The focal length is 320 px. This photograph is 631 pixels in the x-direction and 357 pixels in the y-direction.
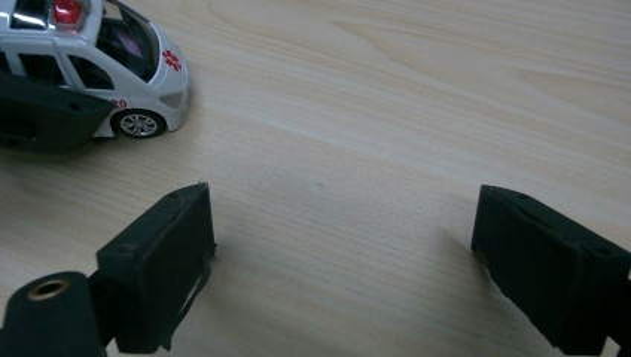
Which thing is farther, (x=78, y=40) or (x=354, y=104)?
(x=354, y=104)

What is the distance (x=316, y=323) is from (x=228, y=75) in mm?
105

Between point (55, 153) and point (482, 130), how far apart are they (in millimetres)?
154

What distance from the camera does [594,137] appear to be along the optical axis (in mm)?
126

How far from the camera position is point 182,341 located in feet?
0.292

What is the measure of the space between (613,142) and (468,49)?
6.9 centimetres

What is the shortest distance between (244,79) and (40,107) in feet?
0.231

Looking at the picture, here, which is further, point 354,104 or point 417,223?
point 354,104

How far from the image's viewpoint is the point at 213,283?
97mm

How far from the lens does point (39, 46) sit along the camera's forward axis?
8.9 centimetres

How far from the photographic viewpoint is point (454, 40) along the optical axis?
0.153 metres

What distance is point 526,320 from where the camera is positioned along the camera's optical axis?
0.305 ft

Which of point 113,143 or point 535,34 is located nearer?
point 113,143

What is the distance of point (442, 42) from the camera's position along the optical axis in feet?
0.498

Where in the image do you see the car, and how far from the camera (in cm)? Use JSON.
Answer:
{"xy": [112, 67], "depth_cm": 9.7}

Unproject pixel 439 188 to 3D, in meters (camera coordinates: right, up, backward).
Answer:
(0.044, -0.004, -0.114)

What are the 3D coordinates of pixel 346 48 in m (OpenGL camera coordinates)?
(0.014, 0.060, -0.149)

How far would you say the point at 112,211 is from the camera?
4.23 inches
